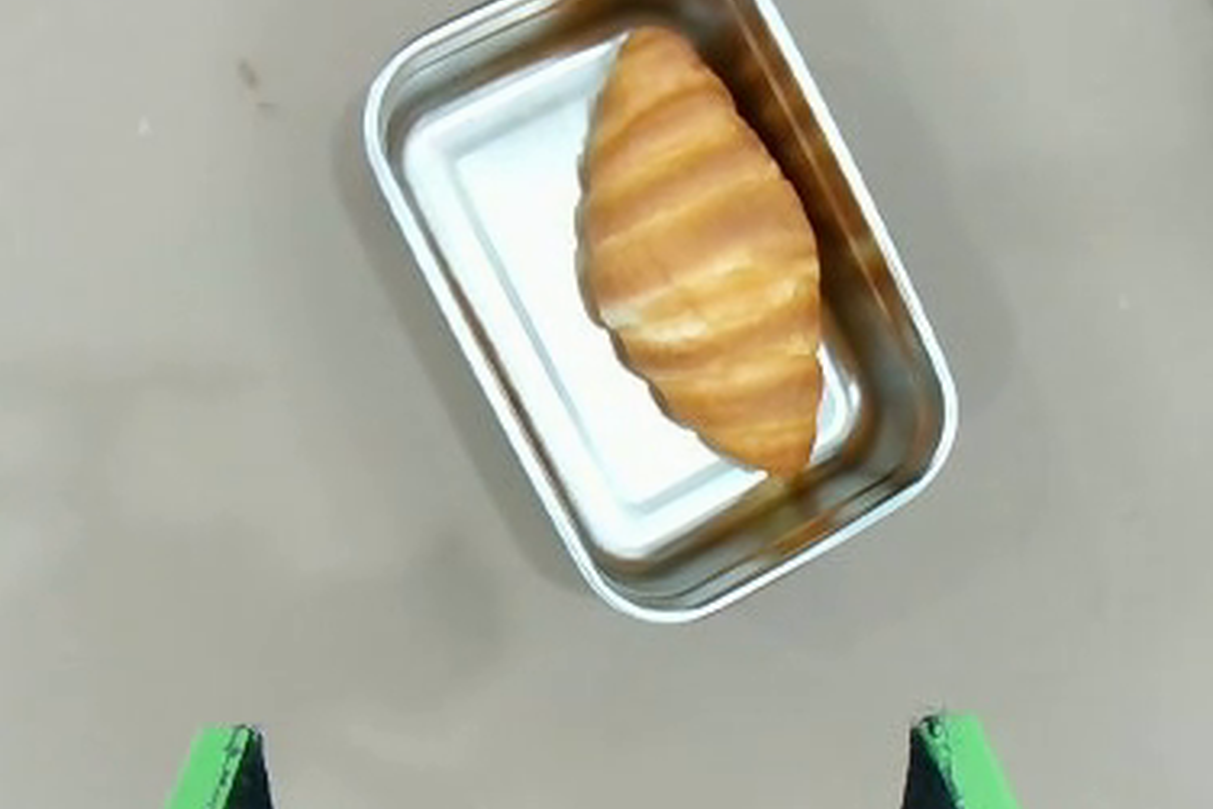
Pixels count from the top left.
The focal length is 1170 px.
The span of the croissant from edge to edge is 70 millimetres.
End to end, the croissant spans about 122 millimetres.
Looking through the camera, the croissant is about 339 millimetres away.
